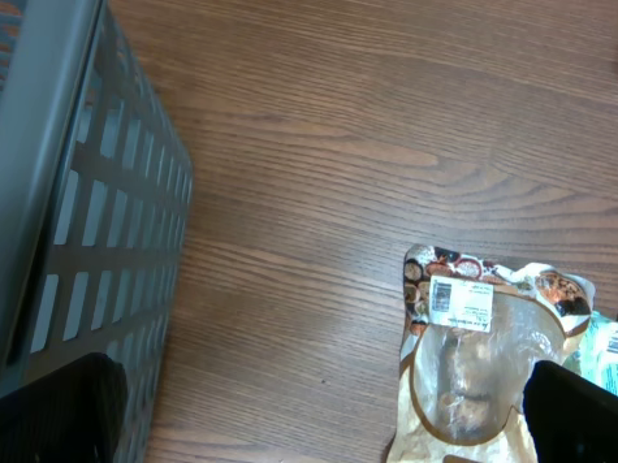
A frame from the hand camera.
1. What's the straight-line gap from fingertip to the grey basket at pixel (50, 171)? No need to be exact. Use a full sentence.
From the fingertips, the distance to the grey basket at pixel (50, 171) comes to 8 cm.
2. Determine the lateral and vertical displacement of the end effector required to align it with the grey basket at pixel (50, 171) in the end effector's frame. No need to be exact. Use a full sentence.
In the gripper's own frame, pointing the fingers straight at the grey basket at pixel (50, 171) calls for a shift of 7 cm to the left and 4 cm up.
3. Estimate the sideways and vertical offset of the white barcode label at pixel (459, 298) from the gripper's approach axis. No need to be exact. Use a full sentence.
Aligning the claw with the white barcode label at pixel (459, 298) in the end effector's frame takes 11 cm to the right and 13 cm down.
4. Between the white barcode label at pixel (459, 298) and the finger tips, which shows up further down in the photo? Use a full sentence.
In the photo, the finger tips appear further down.
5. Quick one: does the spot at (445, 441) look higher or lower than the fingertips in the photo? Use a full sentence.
In the photo, the spot at (445, 441) appears lower than the fingertips.
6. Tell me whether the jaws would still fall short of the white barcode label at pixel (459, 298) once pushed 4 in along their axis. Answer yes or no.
yes
